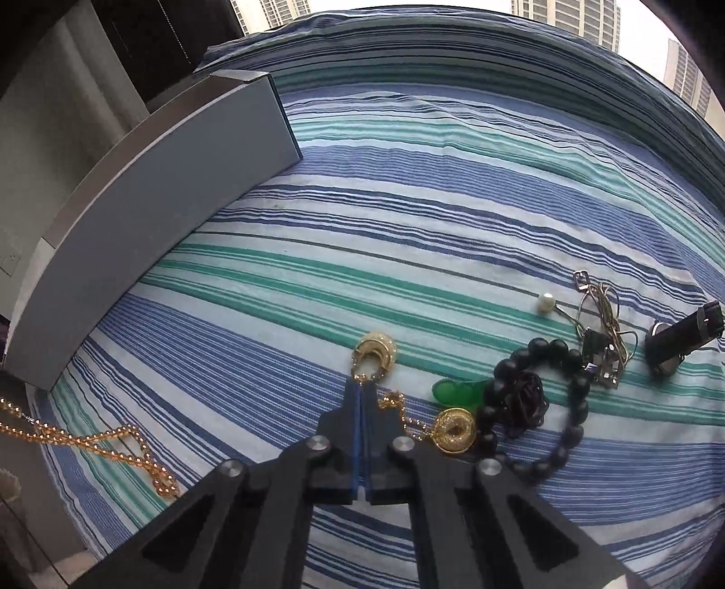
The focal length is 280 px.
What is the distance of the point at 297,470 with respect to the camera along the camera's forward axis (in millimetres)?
65

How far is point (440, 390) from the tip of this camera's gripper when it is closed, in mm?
39

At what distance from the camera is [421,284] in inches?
6.28

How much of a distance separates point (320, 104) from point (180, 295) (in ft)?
1.02

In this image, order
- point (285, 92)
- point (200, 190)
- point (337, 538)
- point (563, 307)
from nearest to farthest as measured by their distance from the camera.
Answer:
1. point (337, 538)
2. point (563, 307)
3. point (200, 190)
4. point (285, 92)

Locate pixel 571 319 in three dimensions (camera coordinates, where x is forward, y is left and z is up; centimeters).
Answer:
(13.1, -12.6, -0.4)

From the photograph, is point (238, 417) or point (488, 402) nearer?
point (488, 402)

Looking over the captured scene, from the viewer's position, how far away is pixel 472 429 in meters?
0.12

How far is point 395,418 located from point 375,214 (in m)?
0.14

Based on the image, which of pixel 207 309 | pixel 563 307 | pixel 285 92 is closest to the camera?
pixel 563 307

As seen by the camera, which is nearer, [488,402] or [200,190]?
[488,402]

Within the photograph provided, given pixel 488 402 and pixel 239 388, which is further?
pixel 239 388

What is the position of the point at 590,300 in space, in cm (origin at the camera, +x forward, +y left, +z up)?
(13.1, -14.6, 0.8)

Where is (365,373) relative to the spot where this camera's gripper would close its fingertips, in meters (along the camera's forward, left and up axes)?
(0.014, -0.002, 0.005)

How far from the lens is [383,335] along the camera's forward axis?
0.15 m

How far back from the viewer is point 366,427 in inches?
3.55

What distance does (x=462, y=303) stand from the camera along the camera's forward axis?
0.15 m

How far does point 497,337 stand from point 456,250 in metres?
0.06

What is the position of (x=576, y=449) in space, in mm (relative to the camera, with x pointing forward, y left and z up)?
(100, -115, -72)

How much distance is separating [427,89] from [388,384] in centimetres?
38.0

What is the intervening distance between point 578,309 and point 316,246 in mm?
178

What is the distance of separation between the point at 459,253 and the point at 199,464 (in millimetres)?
212

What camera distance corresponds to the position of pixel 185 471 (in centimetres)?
13.4

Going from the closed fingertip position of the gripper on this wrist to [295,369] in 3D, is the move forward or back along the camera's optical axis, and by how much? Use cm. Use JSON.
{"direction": "forward", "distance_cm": 2.3}

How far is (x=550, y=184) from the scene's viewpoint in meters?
0.18

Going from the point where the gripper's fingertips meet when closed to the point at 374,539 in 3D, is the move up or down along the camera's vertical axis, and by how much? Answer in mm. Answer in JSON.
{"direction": "down", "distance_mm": 75}

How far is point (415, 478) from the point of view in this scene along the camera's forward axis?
0.07 m
